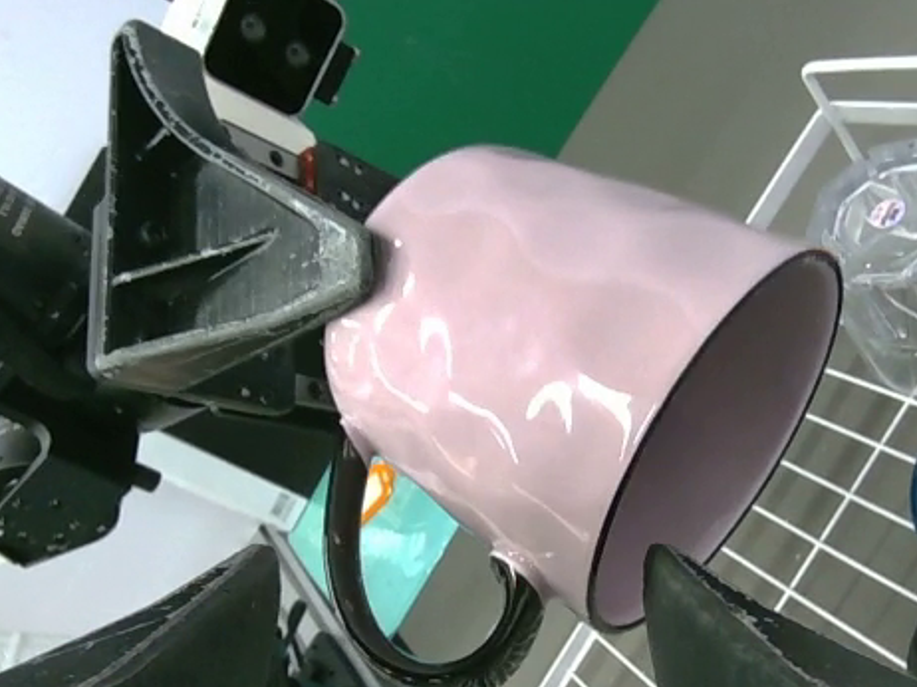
**how far in front of the tool tip is the mauve-pink mug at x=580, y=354, along the approach
[m] Just the number.**
0.018

**Give the along-axis distance from the fingertip plane to the rack at x=826, y=549. [m] Just the number.**
0.135

**Does the mauve-pink mug lie on the left-hand or right-hand side of the gripper?**
right

**For alignment with the rack at x=826, y=549, is a left correction of the hand required? (Y/N)**
N

